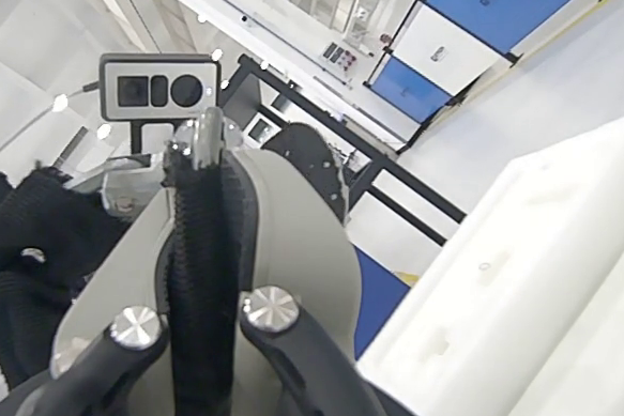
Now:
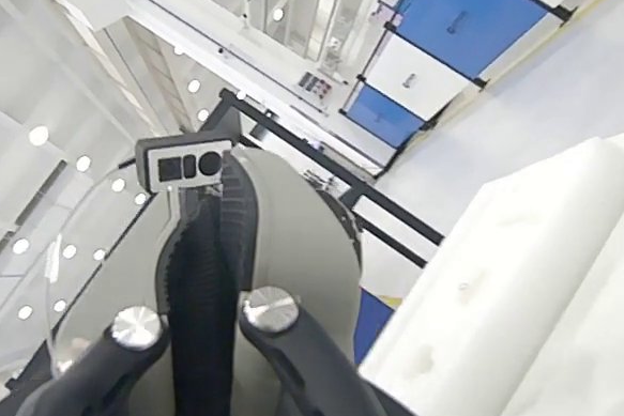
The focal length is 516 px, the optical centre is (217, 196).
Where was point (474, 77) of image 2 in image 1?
[506, 52]
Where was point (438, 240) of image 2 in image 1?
[459, 217]
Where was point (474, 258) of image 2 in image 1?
[497, 237]
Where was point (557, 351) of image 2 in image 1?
[582, 339]
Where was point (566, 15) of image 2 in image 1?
out of view
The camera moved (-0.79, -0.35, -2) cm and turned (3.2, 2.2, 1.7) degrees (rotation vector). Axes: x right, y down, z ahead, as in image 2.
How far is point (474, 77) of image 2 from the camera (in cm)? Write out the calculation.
In image 1: (506, 52)
Lens distortion: too large to triangulate
Estimated depth ≈ 391.5 cm
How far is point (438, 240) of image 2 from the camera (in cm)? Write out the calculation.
In image 1: (459, 217)
Lens distortion: small
Without the rotation = (459, 217) rotated by (-3.2, -2.2, -1.7) degrees = (437, 239)
Shift in x = 437 − 438 = -1 px, too small to triangulate
Estimated depth ≈ 99.5 cm
